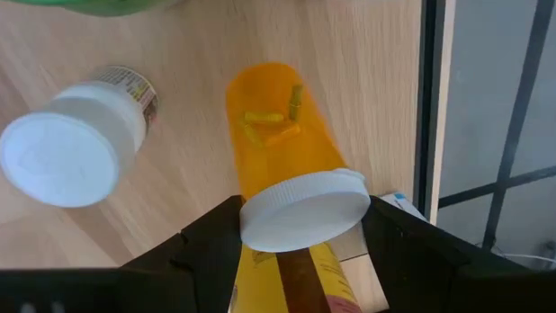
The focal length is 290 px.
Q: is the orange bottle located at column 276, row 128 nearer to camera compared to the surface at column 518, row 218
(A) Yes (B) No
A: (A) Yes
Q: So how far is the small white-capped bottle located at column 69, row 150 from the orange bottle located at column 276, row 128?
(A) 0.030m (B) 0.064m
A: (B) 0.064m
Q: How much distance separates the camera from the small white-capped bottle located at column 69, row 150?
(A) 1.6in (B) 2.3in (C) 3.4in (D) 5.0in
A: (C) 3.4in
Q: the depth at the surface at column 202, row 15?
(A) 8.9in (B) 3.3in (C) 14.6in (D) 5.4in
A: (D) 5.4in
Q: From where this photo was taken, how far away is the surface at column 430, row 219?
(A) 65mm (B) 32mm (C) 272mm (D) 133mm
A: (C) 272mm
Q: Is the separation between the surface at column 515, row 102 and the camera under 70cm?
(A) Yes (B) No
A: (B) No
